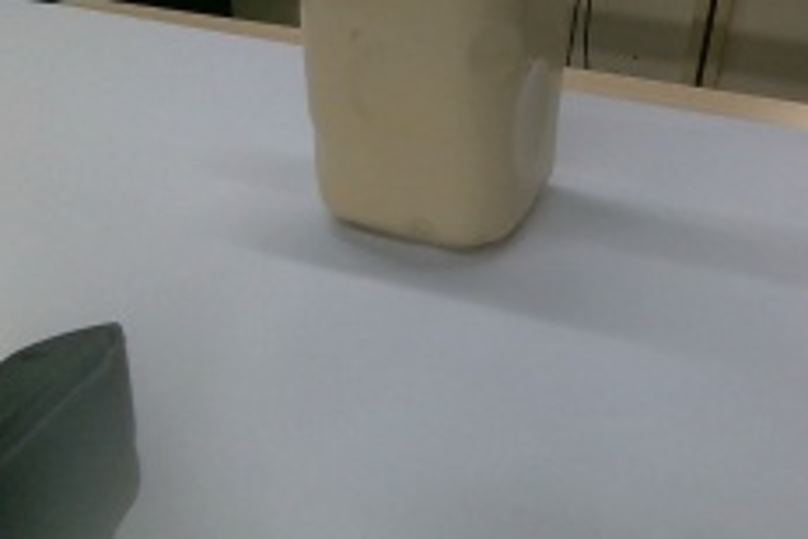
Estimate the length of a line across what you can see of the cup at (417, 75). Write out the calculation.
Actual span ≈ 9.3 cm
Opposite edges: (309, 75), (561, 75)
Apparent span = 561 − 309 = 252 px
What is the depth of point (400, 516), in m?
0.19
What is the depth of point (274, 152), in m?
0.37
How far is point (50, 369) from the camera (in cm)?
7.7
